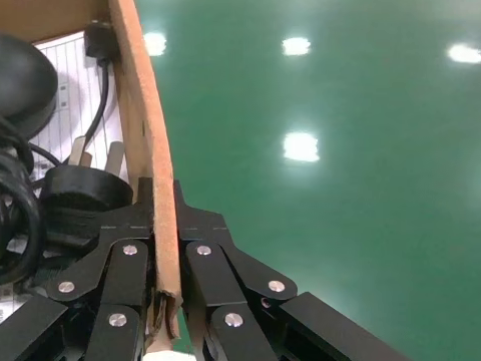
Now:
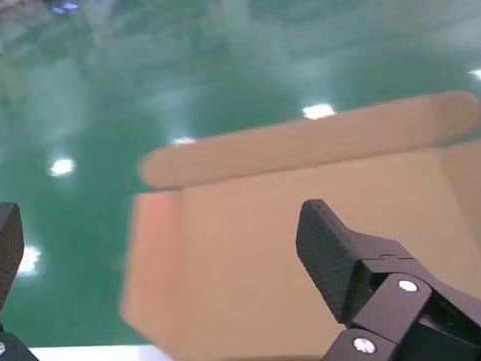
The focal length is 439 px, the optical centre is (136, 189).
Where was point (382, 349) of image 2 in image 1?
on the gripper
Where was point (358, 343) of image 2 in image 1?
on the gripper
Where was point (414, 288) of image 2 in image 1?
on the gripper
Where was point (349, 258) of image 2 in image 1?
on the gripper
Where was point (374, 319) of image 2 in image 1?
on the gripper
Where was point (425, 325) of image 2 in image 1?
on the gripper
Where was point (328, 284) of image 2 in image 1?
on the gripper
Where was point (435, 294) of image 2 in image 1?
on the gripper
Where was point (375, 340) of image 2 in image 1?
on the gripper
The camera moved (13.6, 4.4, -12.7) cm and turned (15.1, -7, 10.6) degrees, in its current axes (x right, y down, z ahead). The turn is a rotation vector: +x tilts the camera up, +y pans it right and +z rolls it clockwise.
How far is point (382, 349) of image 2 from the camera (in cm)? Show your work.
Same point in image 1: it moves with the camera, so can't triangulate
Depth by eye ≈ 7.8 cm
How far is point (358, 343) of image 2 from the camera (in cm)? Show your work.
Same point in image 1: it moves with the camera, so can't triangulate
Depth by eye ≈ 8.0 cm
